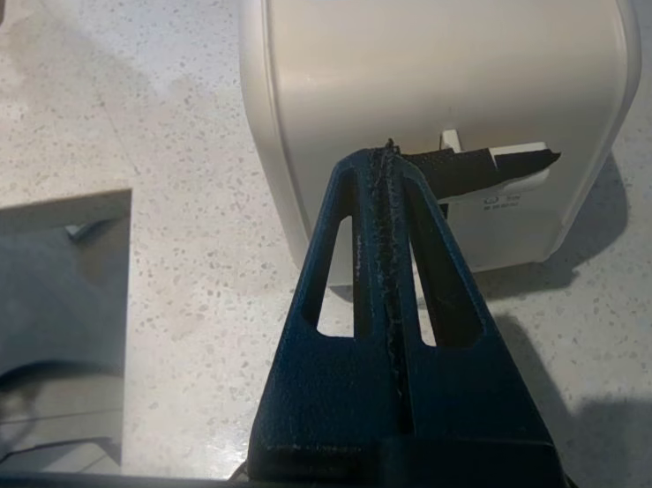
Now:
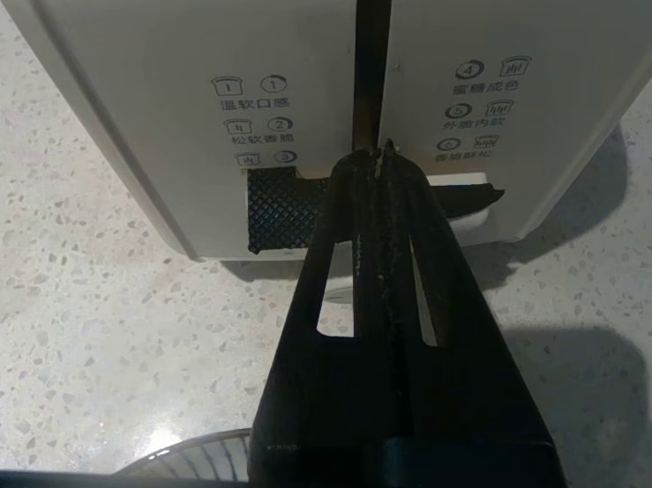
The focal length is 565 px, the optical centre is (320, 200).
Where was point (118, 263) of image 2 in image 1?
[257, 294]
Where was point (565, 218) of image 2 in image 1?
[582, 244]
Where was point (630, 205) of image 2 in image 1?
[630, 231]
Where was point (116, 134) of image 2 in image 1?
[306, 207]
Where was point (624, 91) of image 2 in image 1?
[586, 166]
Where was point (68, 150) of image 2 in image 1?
[213, 215]
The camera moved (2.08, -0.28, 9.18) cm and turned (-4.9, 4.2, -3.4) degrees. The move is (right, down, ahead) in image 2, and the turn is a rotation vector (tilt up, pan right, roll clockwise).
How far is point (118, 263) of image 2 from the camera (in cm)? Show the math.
Match in image 1: (257, 294)
Lens distortion: small
With the camera's turn undone = (257, 294) rotated by (4.9, -4.2, 3.4) degrees = (211, 241)
Shift in x = 211 - 118 = 93 px
Pixels from centre = 211 - 320 = -109 px
Depth = (focal length · move right - pixels from centre · move ahead) / shift = (565 · 2.08 - (-109) · 9.18) / 93 = (1175.2 - (-1000.62)) / 93 = 2175.82 / 93 = 23.4 cm
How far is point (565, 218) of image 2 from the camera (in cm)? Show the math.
Match in image 1: (582, 244)
Lens distortion: small
With the camera's turn undone = (582, 244) rotated by (4.9, -4.2, 3.4) degrees = (531, 209)
Shift in x = 531 - 565 = -34 px
Pixels from centre = 531 - 320 = 211 px
Depth = (focal length · move right - pixels from centre · move ahead) / shift = (565 · 2.08 - 211 · 9.18) / (-34) = (1175.2 - 1936.98) / (-34) = -761.78 / (-34) = 22.4 cm
